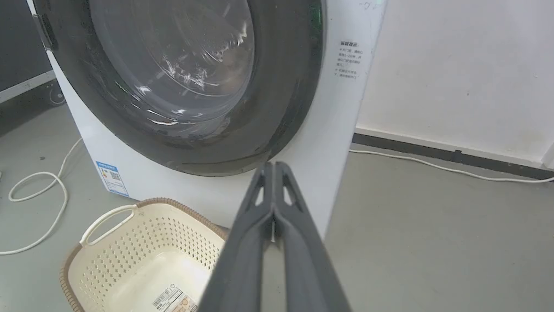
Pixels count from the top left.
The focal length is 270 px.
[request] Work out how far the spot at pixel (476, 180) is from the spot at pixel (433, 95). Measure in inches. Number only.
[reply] 12.7
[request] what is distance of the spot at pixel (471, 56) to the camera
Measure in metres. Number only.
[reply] 0.766
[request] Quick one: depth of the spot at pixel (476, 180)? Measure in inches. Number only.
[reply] 35.2
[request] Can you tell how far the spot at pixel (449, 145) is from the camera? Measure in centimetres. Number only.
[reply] 93.1
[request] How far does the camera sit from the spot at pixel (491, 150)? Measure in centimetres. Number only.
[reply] 90.4
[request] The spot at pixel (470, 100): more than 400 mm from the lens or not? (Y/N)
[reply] Y
